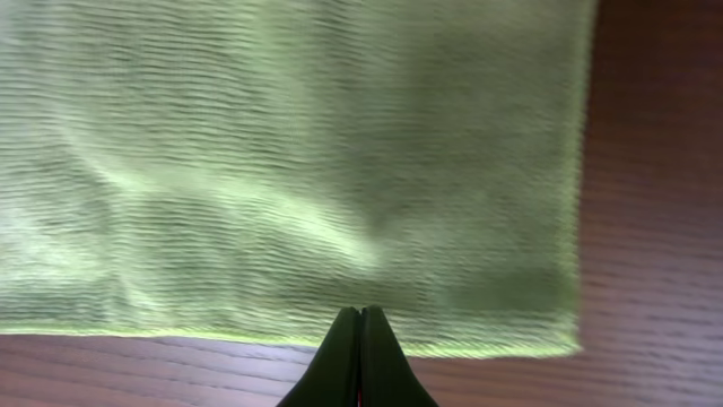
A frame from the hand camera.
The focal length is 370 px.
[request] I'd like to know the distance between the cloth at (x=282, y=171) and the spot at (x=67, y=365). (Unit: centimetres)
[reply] The real-world distance between the cloth at (x=282, y=171) and the spot at (x=67, y=365) is approximately 12.4 centimetres.
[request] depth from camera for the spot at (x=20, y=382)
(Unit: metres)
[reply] From the lens, the spot at (x=20, y=382) is about 0.148 metres away.
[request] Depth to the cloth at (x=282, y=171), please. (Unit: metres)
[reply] From the lens, the cloth at (x=282, y=171) is about 0.116 metres away.
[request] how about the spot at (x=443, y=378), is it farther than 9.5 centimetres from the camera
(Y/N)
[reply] Y
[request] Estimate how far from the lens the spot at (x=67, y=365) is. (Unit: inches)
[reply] The spot at (x=67, y=365) appears at a camera distance of 5.7 inches.
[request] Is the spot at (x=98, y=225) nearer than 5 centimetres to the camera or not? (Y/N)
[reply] N
